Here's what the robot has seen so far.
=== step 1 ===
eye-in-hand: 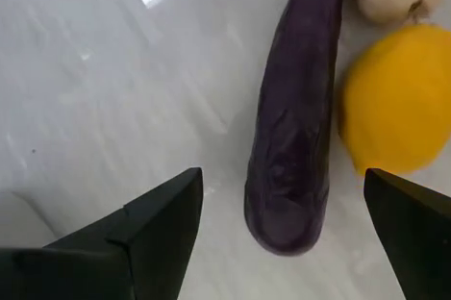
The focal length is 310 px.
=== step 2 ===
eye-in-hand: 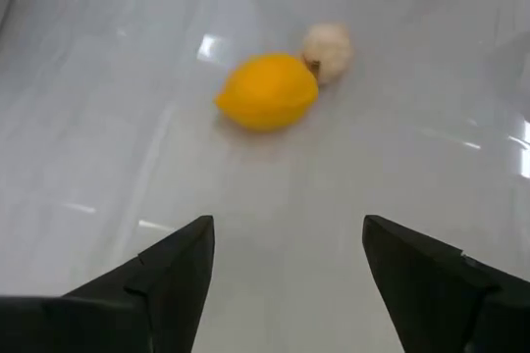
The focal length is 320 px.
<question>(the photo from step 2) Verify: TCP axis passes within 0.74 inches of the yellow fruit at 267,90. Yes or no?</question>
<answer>no</answer>
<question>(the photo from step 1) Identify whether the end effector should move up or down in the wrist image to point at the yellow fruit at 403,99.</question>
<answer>up</answer>
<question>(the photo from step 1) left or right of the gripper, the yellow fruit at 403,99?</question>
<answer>right</answer>
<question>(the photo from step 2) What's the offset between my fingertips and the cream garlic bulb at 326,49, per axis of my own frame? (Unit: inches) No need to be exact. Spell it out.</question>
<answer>right one inch, then up three inches, then forward six inches</answer>
